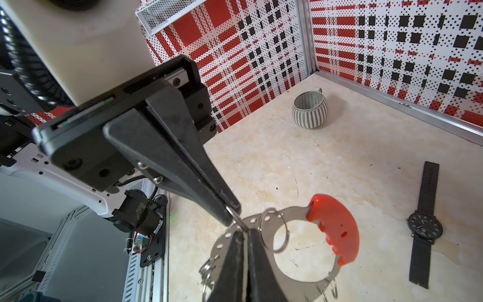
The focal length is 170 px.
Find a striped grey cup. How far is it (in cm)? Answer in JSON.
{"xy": [310, 110], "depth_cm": 46.8}
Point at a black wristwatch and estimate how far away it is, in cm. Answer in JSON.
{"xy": [425, 227], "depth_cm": 28.2}
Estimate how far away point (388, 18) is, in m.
0.417
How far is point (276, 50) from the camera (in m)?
0.685
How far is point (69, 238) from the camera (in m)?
0.680
